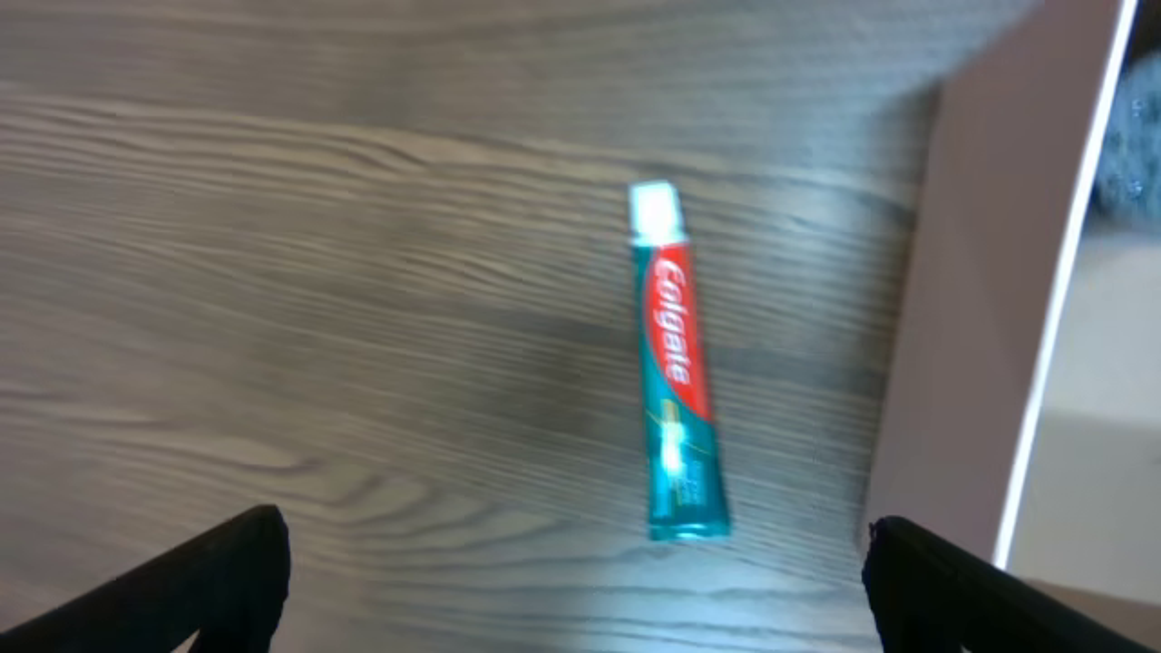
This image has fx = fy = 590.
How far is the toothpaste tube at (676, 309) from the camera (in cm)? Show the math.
Physical size ≈ 14.1 cm
Endpoints: (669, 184), (690, 537)
Size in pixels = √((690 - 669)² + (537 - 184)²) = 354 px
Distance from the camera = focal length × physical size / size in pixels = 590 × 14.1 / 354 = 23.5 cm
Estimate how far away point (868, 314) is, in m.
0.225
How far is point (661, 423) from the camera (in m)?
0.233
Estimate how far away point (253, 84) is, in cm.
27.4
